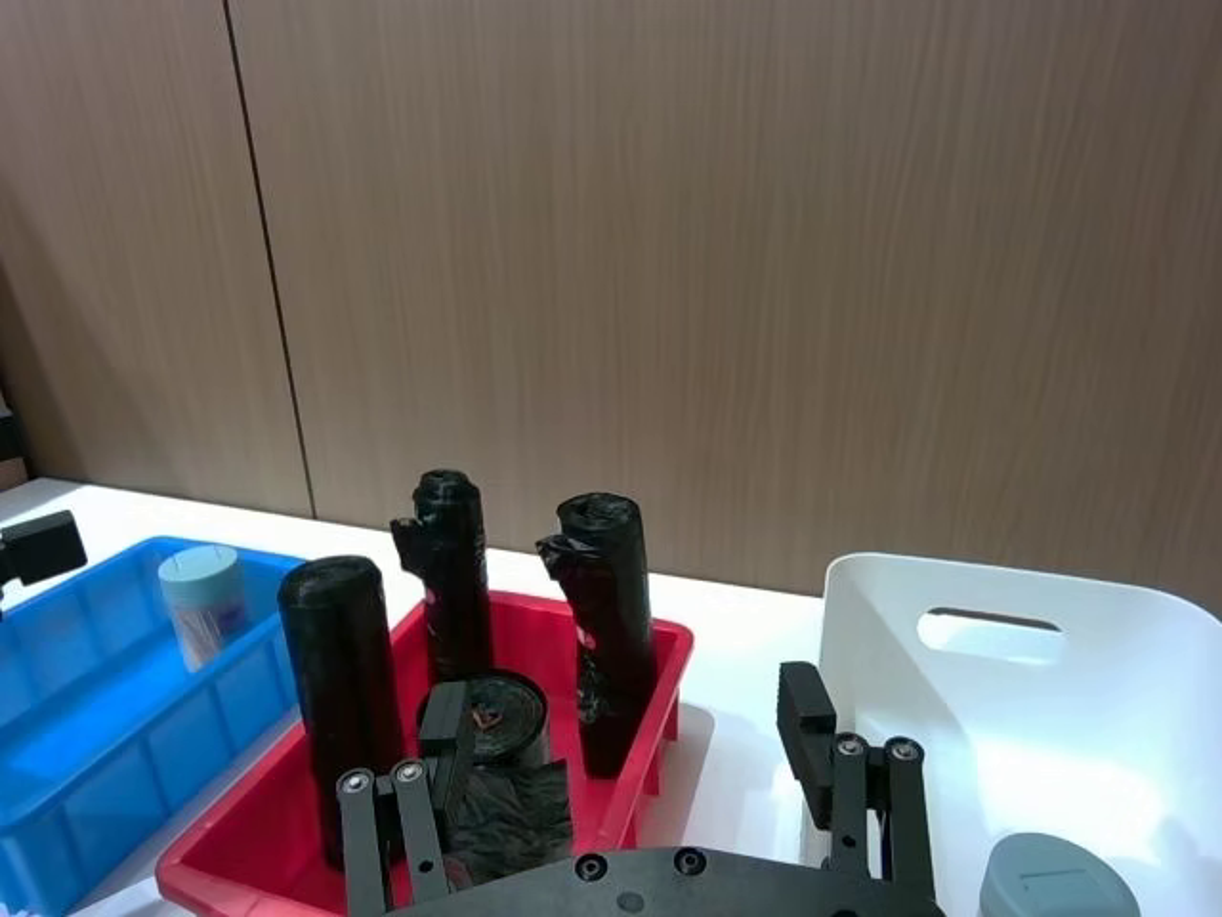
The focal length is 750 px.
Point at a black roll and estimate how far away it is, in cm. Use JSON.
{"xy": [333, 606], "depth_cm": 32.6}
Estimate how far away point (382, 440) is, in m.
0.70
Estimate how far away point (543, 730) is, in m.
0.25
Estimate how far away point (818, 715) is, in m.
0.15
